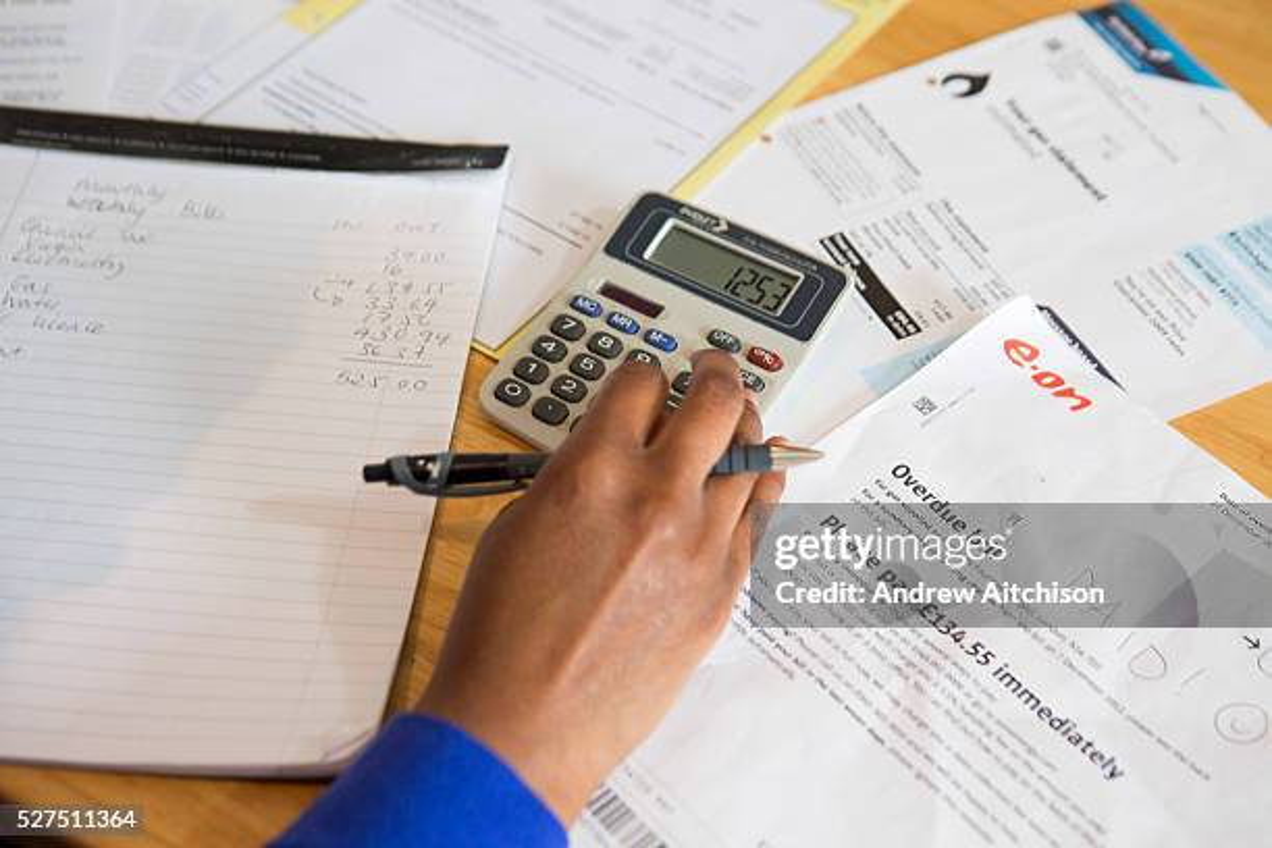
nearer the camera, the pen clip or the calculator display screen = The pen clip
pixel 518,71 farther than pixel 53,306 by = 0.106 m
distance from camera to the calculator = 0.646 m
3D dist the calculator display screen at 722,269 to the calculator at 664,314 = 0.032 m
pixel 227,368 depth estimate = 0.633 m
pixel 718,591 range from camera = 0.560 m
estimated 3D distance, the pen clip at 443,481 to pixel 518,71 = 0.245 m
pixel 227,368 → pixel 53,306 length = 0.071 m
